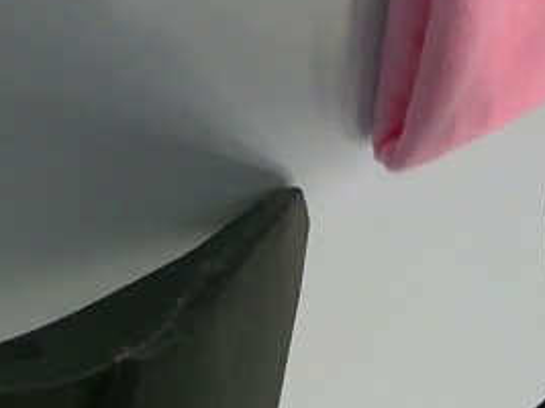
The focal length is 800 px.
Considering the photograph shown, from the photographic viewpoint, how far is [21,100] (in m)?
0.11

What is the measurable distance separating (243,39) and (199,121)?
0.60 inches

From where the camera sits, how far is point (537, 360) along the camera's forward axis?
308 mm

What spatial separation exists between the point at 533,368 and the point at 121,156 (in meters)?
0.23

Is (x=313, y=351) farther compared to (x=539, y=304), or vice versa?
(x=539, y=304)

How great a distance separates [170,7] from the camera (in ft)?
0.38

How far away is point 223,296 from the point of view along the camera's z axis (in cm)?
10.2

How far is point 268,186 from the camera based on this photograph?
151 mm

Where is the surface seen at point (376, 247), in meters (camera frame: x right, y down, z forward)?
(0.024, 0.010, 0.186)

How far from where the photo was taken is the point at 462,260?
0.22 m

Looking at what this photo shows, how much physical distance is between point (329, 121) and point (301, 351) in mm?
64

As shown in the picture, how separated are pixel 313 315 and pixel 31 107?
91 mm

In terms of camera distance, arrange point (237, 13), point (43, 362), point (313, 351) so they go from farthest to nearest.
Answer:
point (313, 351) → point (237, 13) → point (43, 362)

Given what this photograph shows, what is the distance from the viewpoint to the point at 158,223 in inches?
5.56

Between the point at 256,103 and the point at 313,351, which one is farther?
the point at 313,351

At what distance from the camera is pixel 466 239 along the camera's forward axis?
211 millimetres

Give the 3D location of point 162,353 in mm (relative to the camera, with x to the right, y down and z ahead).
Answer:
(-10, 14, 82)

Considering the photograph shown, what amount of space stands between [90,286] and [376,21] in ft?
0.22

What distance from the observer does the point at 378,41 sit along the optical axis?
14.5 centimetres

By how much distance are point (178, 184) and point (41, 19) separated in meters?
0.04

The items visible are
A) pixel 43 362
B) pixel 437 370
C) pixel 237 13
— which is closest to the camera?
pixel 43 362

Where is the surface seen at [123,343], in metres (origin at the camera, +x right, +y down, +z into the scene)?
(-0.014, 0.013, 0.084)

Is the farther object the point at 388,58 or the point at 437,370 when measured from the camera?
the point at 437,370
